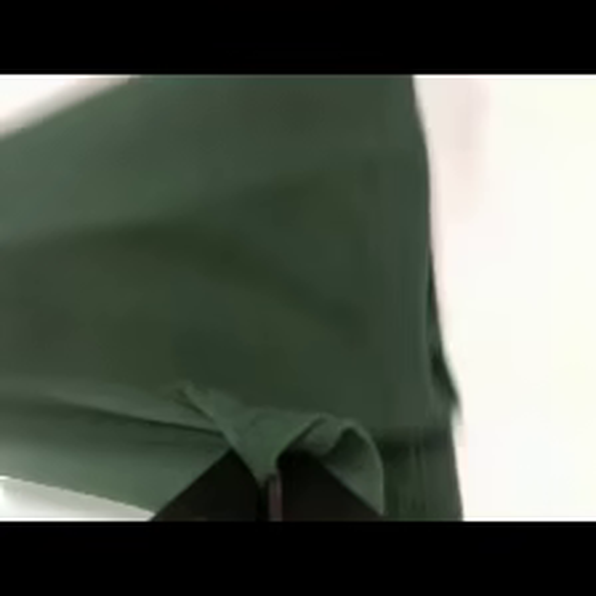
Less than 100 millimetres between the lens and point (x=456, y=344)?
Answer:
No.
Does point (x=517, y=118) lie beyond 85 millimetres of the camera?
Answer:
Yes.
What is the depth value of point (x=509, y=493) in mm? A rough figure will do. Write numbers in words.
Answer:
Two hundred fifteen millimetres.
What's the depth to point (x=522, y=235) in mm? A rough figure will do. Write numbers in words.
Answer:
One hundred ninety-one millimetres.
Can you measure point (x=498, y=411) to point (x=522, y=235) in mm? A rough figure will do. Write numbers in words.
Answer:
Sixty millimetres.
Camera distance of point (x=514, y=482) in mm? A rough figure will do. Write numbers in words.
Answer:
Two hundred thirteen millimetres.
